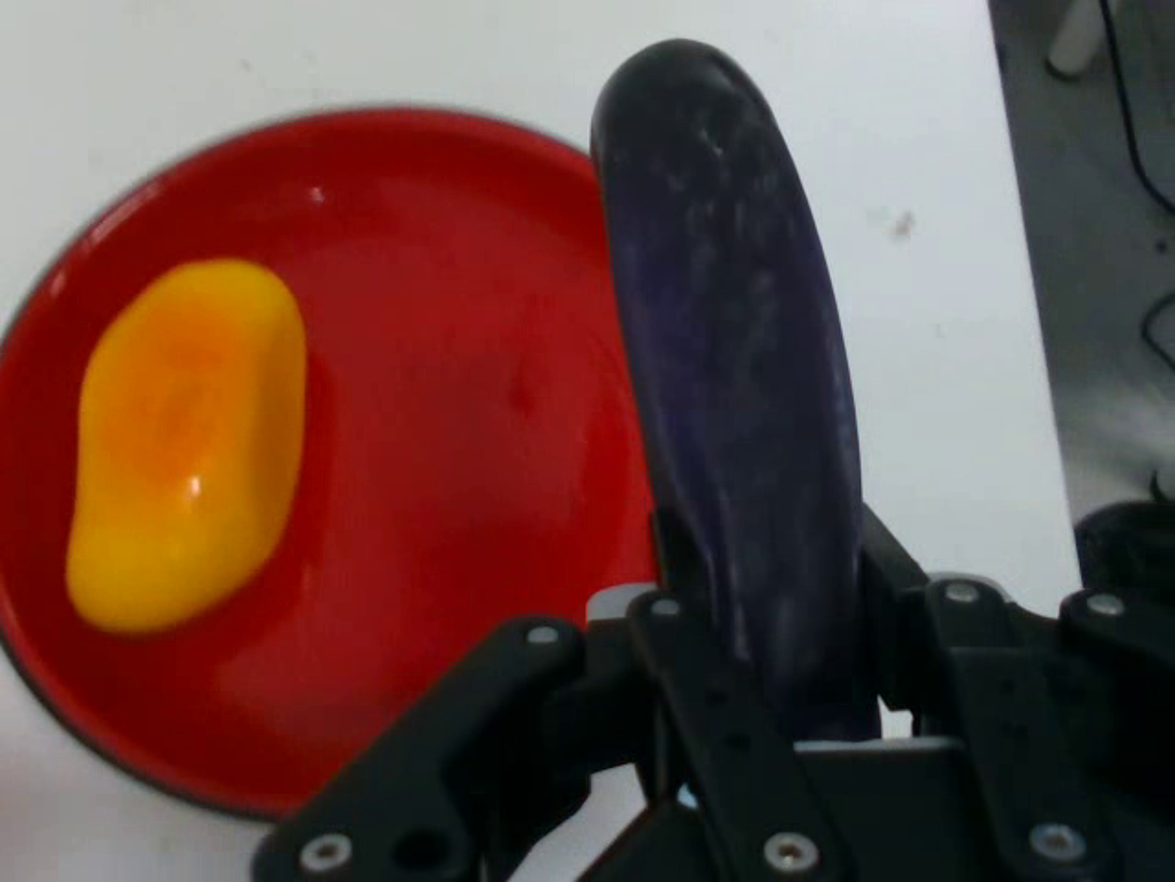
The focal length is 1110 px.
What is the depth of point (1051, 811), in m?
0.10
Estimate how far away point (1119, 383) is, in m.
1.03
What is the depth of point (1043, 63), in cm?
117.1
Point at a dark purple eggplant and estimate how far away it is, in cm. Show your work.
Location: (737, 368)
Edge pixels: (640, 410), (848, 376)
Size in pixels = sqrt((848 - 640)**2 + (410 - 376)**2) = 211 px
Actual size ~ 3.4 cm
Depth = focal length * actual size / size in pixels = 1110 * 3.4 / 211 = 17.9 cm
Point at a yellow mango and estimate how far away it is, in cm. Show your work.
Location: (184, 443)
Edge pixels: (173, 628), (205, 262)
Size in pixels = sqrt((205 - 173)**2 + (628 - 262)**2) = 367 px
Actual size ~ 11.4 cm
Depth = focal length * actual size / size in pixels = 1110 * 11.4 / 367 = 34.5 cm
